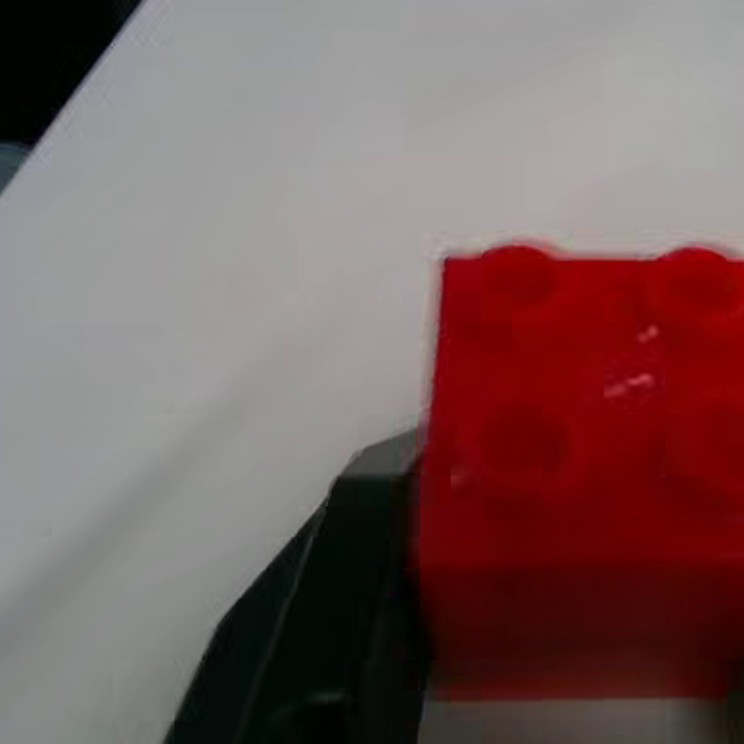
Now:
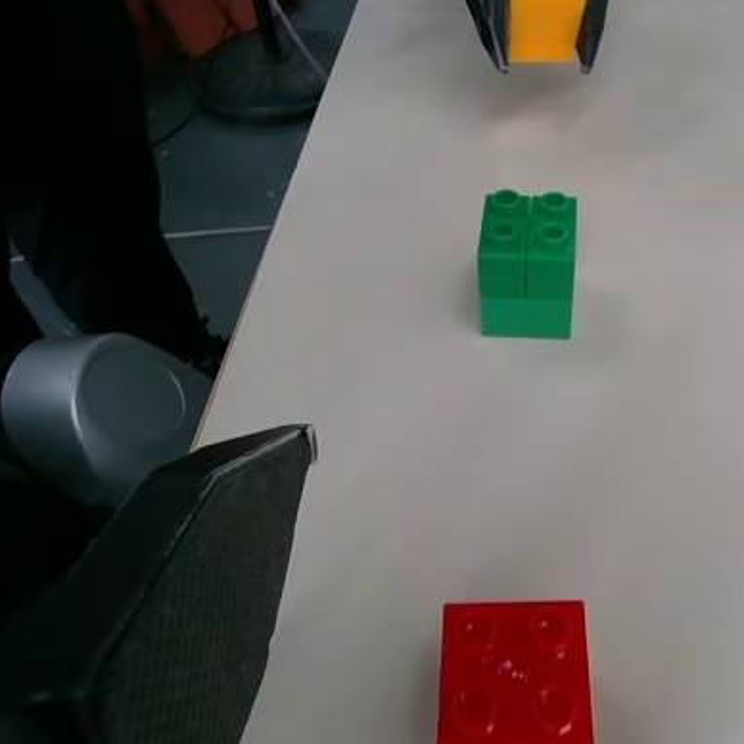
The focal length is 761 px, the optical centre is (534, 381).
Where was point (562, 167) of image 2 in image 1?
out of view
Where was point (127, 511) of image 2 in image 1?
on the gripper
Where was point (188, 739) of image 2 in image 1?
on the gripper
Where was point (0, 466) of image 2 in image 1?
out of view
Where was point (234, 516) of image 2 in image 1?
on the gripper
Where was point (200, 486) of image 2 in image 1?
on the gripper
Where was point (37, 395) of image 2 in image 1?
out of view
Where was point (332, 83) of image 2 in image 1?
out of view
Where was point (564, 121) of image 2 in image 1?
out of view
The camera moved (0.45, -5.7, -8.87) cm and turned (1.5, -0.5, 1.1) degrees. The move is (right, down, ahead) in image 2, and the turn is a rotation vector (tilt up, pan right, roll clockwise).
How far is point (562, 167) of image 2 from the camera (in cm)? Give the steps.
Match in image 1: out of view, so can't triangulate
Depth by eye ≈ 31.3 cm
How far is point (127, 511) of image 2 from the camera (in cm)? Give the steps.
Match in image 1: it moves with the camera, so can't triangulate
Depth by eye ≈ 6.8 cm
